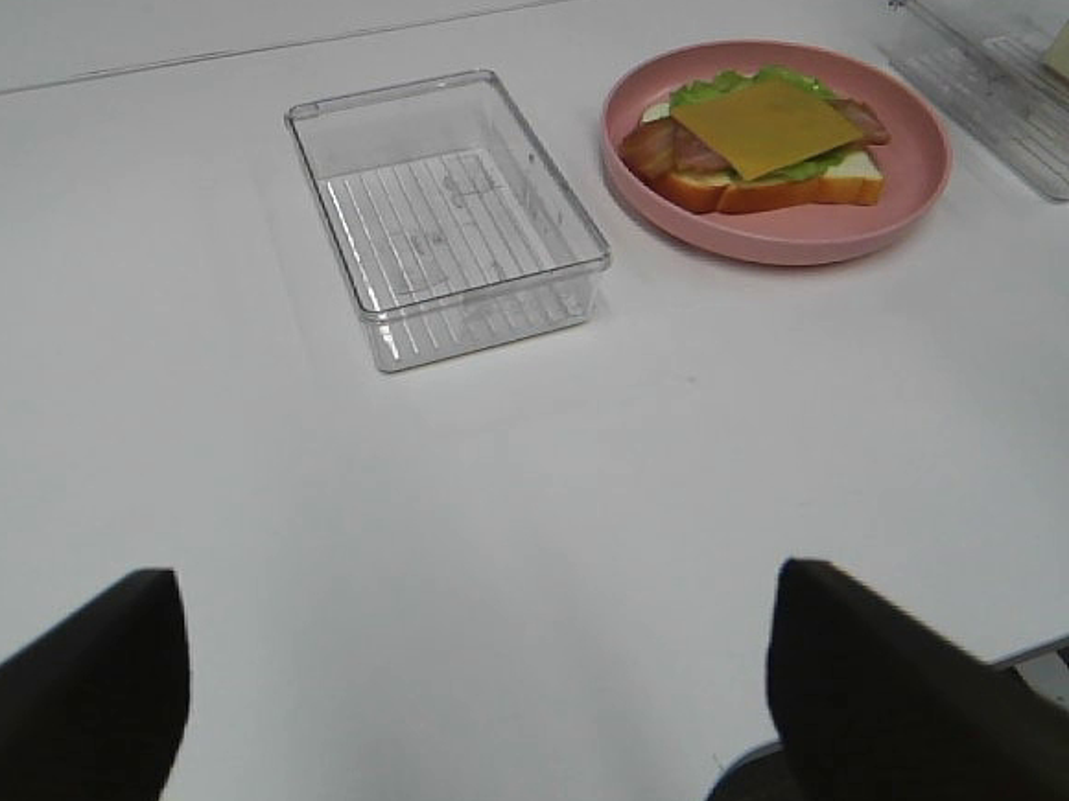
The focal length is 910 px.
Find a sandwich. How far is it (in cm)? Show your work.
Location: (763, 142)
Edge pixels: (619, 147), (886, 131)
Size in the image = sqrt((886 - 619)^2 + (147 - 131)^2) = 267 px
Actual size: about 16.4 cm
Distance from the camera = focal length * actual size / size in the image = 910 * 16.4 / 267 = 55.9 cm
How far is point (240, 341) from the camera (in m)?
0.488
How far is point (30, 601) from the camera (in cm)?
39.0
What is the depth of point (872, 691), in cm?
9.5
